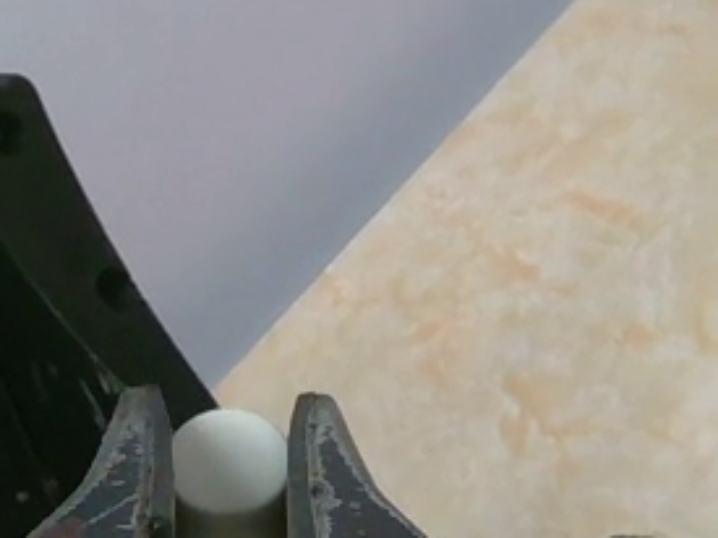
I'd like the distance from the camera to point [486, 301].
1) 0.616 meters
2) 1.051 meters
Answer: 1
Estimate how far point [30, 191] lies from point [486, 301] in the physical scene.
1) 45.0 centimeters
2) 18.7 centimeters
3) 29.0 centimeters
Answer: 1
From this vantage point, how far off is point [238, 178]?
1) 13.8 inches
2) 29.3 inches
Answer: 2
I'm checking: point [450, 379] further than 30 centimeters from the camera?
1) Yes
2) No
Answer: 1
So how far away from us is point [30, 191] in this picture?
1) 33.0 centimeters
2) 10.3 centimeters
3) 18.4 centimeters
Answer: 3
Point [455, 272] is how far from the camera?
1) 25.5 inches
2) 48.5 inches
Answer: 1
